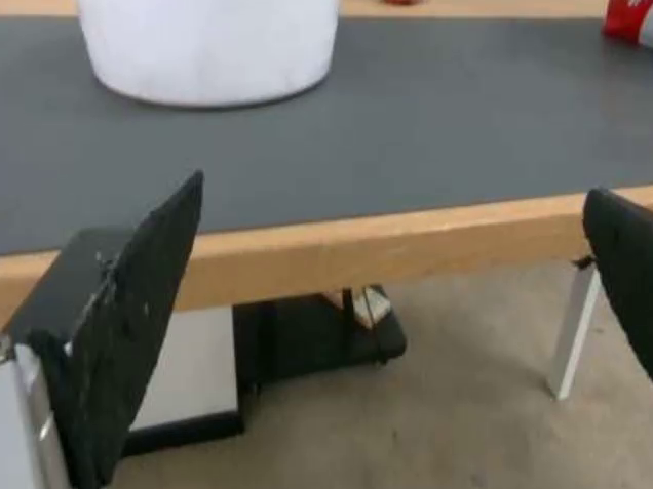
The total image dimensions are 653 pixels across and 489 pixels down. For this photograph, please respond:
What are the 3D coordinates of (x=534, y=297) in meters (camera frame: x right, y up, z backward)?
(0.668, -0.127, -1.572)

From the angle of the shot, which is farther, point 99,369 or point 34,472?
point 99,369

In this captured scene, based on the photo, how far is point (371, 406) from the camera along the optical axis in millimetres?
1247

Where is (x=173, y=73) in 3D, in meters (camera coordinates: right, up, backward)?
(-0.102, 0.086, -0.332)

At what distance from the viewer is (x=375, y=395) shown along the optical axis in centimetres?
127.4

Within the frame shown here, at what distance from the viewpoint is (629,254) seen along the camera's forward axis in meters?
0.10

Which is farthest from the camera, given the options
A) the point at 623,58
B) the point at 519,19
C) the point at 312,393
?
the point at 312,393

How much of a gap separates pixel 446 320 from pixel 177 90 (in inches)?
49.36

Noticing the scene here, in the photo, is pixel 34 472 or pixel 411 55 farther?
pixel 411 55

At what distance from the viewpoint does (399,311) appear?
150.9cm

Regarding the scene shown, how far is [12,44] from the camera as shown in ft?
1.48

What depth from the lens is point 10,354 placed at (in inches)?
3.09

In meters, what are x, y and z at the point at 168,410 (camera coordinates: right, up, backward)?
(-0.347, -0.275, -1.139)

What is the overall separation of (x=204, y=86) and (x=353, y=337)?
1.05 metres

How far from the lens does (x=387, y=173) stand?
29.4 centimetres

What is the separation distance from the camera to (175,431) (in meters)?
1.14

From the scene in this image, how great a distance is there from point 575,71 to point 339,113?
10.42 inches

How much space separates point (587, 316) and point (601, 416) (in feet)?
0.62

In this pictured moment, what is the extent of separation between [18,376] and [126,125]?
276mm

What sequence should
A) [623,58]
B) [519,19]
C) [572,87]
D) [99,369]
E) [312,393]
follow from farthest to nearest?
[312,393]
[519,19]
[623,58]
[572,87]
[99,369]

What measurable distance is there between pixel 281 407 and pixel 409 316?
18.00 inches

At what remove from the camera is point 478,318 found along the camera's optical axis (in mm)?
1490

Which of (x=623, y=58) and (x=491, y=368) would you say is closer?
(x=623, y=58)
